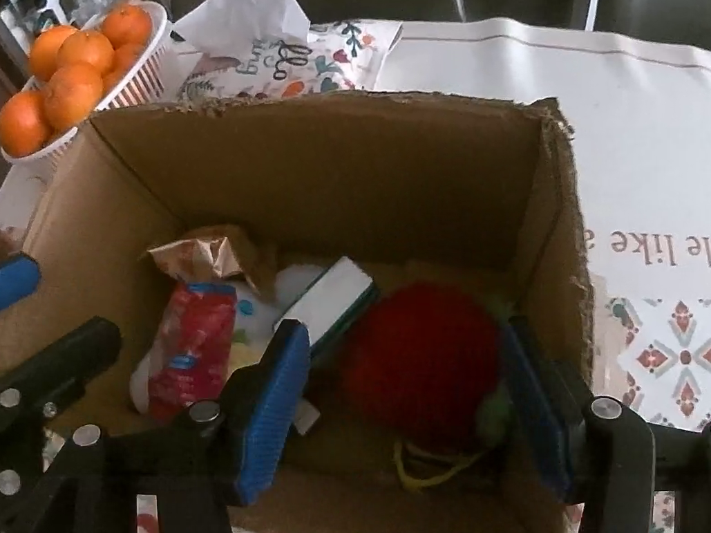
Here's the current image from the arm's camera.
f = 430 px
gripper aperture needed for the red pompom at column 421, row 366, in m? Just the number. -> 0.073
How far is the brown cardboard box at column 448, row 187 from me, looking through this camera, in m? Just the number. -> 0.190
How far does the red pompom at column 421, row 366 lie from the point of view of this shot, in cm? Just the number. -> 18.0
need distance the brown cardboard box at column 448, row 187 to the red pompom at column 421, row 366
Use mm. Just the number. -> 80
